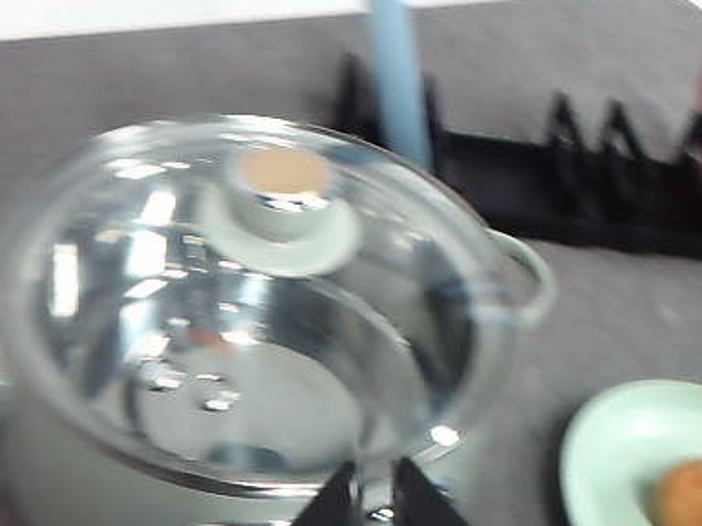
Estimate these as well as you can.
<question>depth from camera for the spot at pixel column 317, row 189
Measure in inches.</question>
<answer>13.9</answer>
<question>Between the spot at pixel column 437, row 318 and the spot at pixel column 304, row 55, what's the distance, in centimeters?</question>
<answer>45.5</answer>
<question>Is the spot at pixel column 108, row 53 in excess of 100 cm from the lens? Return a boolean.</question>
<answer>False</answer>
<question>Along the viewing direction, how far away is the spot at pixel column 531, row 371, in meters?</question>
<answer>0.571</answer>
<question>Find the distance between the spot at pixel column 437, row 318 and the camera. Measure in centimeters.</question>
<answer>46.1</answer>
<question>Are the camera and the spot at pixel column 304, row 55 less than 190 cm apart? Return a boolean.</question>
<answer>True</answer>
